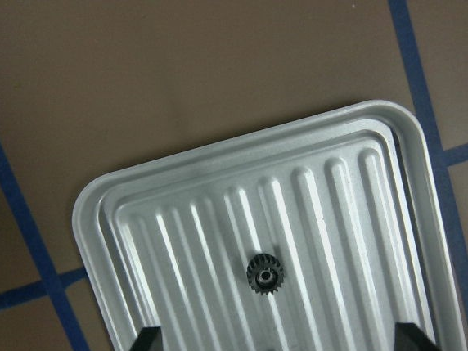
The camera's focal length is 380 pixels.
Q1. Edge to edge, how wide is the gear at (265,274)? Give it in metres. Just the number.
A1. 0.021

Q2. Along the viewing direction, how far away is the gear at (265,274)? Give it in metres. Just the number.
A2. 0.219

